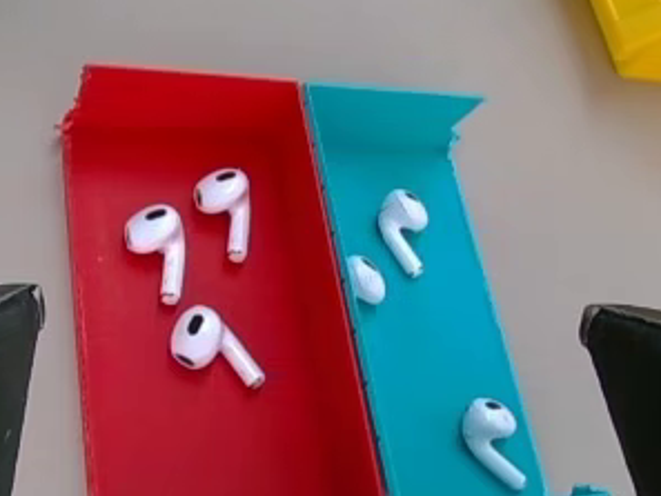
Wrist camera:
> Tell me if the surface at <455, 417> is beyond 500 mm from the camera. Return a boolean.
false
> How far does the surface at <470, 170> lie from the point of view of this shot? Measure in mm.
353 mm
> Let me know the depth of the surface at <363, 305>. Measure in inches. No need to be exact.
12 in
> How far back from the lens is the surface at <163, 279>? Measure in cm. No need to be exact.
27 cm
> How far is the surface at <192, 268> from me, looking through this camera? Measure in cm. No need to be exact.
28 cm
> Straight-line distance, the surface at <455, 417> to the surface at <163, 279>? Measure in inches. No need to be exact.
4 in
